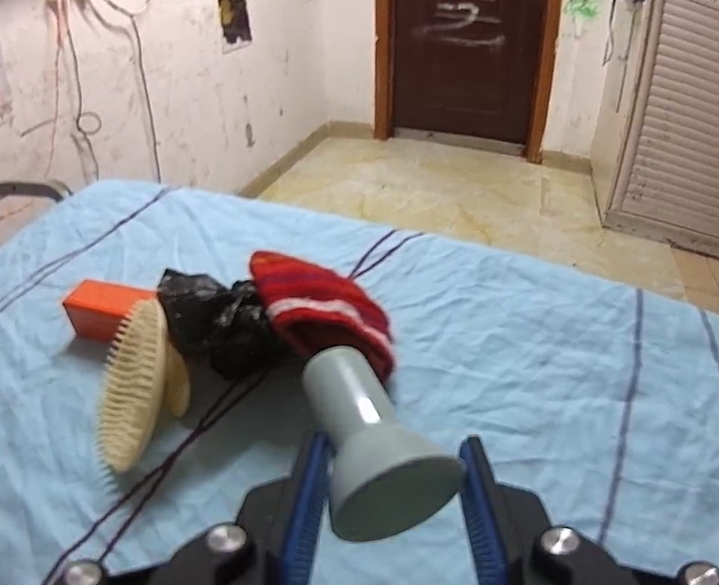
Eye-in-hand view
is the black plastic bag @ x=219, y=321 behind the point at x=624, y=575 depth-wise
Yep
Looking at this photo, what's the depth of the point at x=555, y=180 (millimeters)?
It's about 2169mm away.
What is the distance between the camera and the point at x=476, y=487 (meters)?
Roughly 0.092m from the viewpoint.
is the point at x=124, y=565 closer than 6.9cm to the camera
Nope
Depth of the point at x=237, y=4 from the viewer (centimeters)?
156.3cm, roughly.
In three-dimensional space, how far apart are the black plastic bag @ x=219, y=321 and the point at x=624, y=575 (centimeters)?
approx 16.7cm
